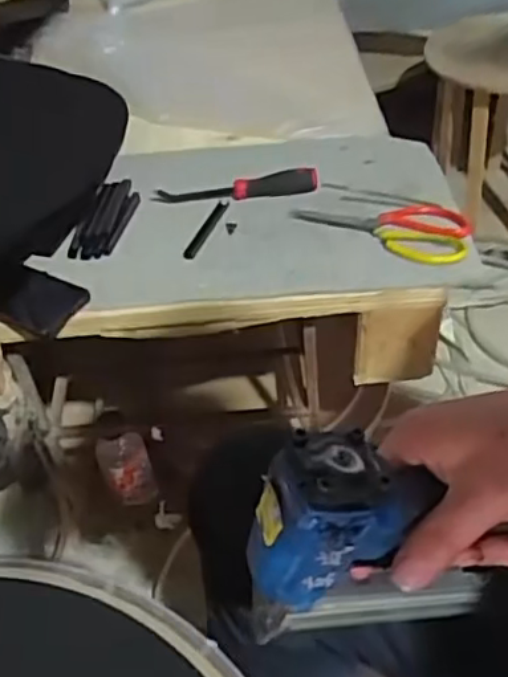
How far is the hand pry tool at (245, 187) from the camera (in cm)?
93.8
